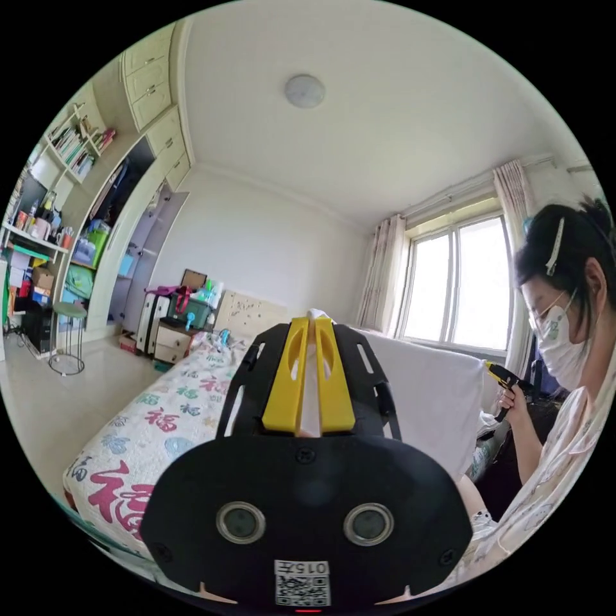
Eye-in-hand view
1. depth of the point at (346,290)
About 3.40 meters.
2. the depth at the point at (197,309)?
About 2.19 meters.
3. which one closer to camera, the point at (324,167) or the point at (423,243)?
The point at (324,167).
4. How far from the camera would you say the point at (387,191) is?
About 2.50 meters.
